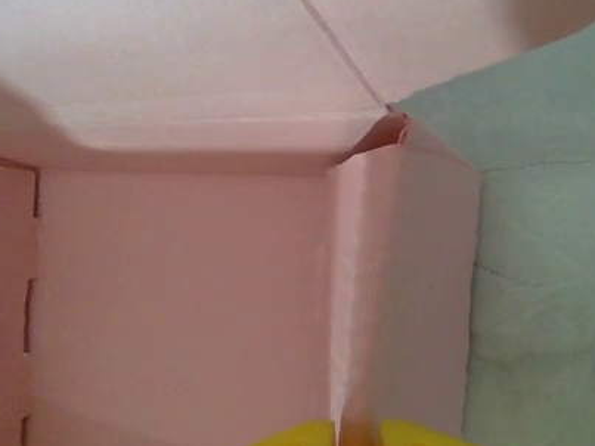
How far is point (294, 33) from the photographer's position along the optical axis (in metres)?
0.076

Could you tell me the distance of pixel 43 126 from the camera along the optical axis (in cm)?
14.3

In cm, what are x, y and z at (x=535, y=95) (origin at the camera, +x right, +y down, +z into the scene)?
(5.0, -2.7, 11.9)

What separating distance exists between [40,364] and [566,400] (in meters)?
0.162

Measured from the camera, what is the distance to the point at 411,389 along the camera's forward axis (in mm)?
95

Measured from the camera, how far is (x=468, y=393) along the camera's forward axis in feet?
0.406

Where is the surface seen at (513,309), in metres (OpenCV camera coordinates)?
(0.046, 0.018, 0.120)

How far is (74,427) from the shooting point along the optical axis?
18.7 centimetres

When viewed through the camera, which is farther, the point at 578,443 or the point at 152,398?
the point at 152,398

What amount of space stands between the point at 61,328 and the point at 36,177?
0.168ft

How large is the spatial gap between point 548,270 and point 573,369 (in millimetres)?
21

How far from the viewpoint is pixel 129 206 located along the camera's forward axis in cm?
17.8

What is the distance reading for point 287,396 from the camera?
0.473 ft

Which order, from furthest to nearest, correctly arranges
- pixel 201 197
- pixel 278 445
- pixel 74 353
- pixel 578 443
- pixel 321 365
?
pixel 74 353 > pixel 201 197 > pixel 321 365 > pixel 578 443 > pixel 278 445

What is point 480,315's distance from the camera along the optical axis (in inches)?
4.85

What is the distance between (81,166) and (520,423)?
5.60 inches

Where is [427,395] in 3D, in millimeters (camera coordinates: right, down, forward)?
(23, 31, 102)

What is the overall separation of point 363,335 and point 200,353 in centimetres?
8.7

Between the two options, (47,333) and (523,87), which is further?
(47,333)

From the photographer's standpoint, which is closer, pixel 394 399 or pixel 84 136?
pixel 394 399

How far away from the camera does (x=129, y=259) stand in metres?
0.176

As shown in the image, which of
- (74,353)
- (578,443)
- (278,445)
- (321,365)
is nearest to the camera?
(278,445)

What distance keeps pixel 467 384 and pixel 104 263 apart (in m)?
0.115
